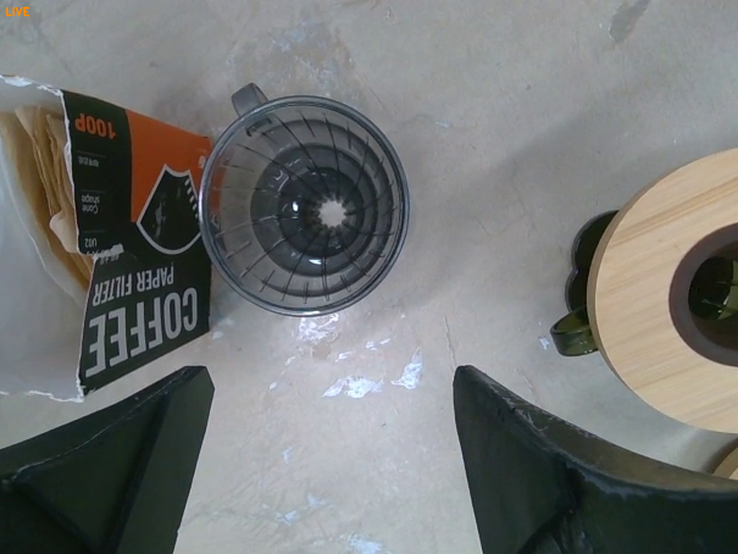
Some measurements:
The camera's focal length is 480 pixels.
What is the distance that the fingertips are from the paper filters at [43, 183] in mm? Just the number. 174
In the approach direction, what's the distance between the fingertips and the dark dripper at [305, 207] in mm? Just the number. 164
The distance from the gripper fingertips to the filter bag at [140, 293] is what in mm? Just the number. 147
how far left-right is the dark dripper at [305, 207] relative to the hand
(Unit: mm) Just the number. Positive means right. -21
